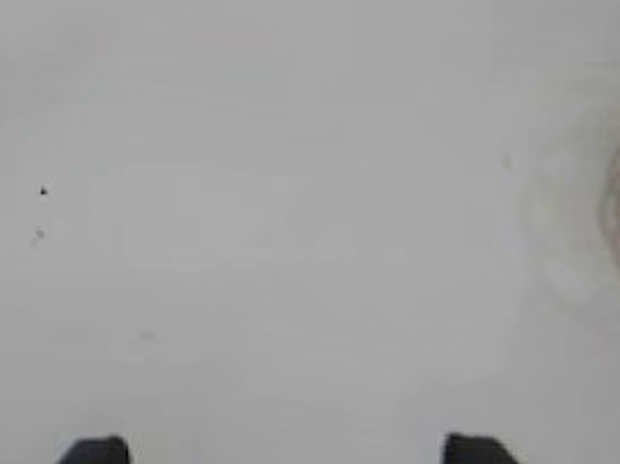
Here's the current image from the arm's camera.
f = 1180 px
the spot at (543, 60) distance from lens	495 mm
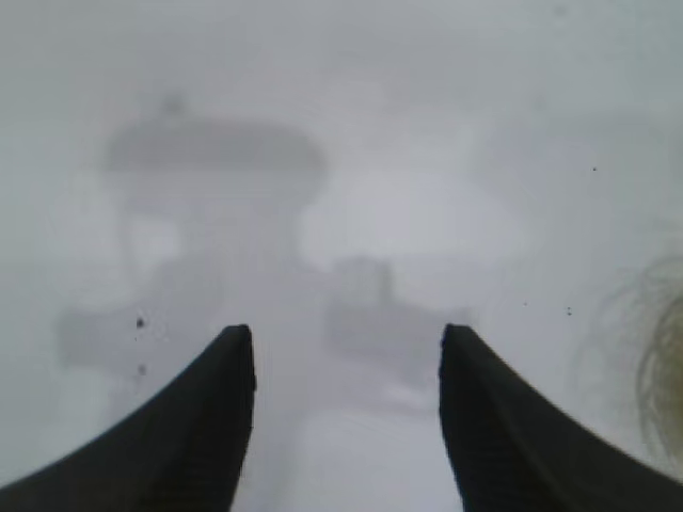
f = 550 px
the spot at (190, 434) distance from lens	79 mm
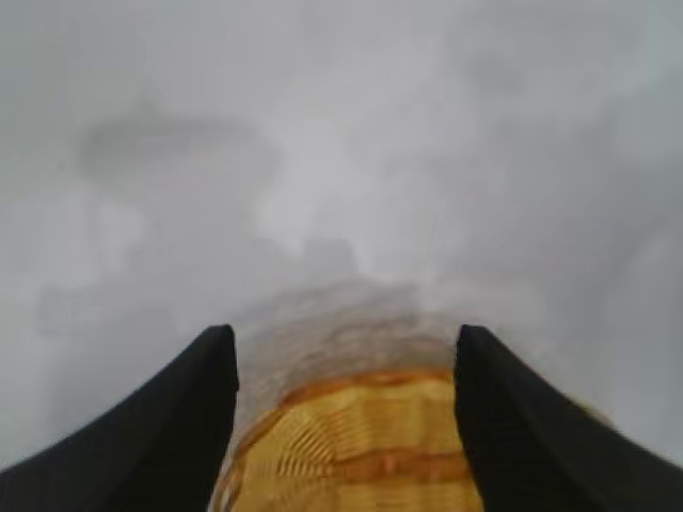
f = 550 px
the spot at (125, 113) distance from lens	233 mm
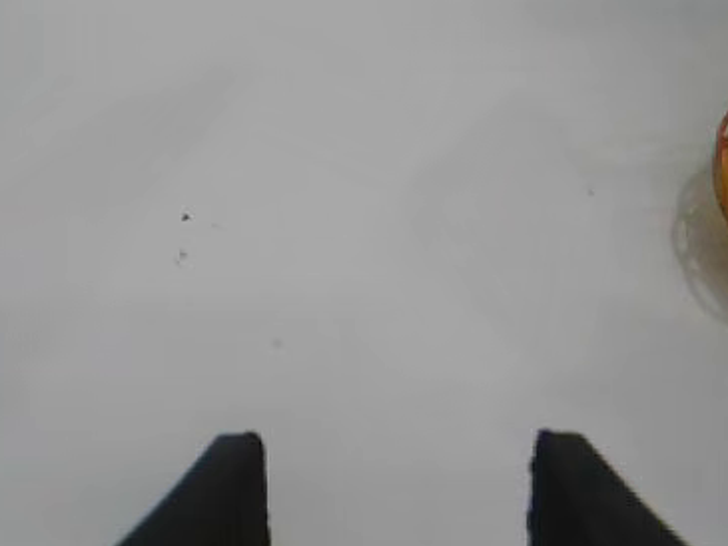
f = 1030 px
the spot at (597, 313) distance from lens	416 mm
